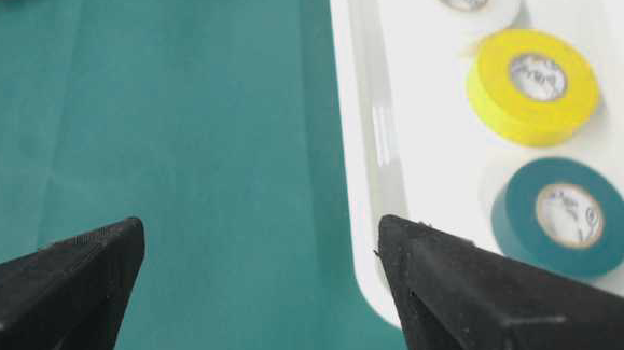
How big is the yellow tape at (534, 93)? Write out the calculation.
Real size ≈ 7.1 cm
Opposite edges: (473, 66), (593, 111)
Size in pixels = sqrt((593 - 473)^2 + (111 - 66)^2) = 128 px
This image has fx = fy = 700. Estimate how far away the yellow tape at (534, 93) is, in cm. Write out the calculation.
Depth = focal length * real size / size in pixels = 700 * 7.1 / 128 = 38.8 cm
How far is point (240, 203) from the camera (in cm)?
37.0
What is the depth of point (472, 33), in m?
0.437
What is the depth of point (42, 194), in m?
0.361
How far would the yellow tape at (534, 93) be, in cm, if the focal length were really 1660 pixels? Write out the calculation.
Depth = focal length * real size / size in pixels = 1660 * 7.1 / 128 = 92.1 cm
